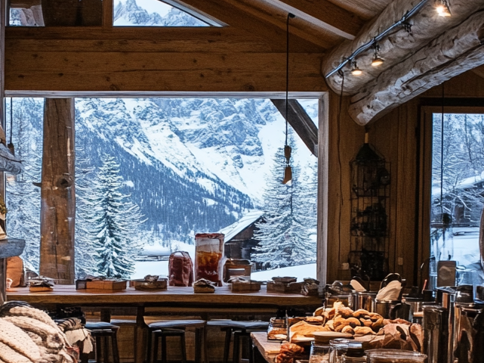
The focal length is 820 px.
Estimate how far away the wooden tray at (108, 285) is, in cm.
718.8
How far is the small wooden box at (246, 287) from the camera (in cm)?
725.8
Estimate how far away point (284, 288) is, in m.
7.090
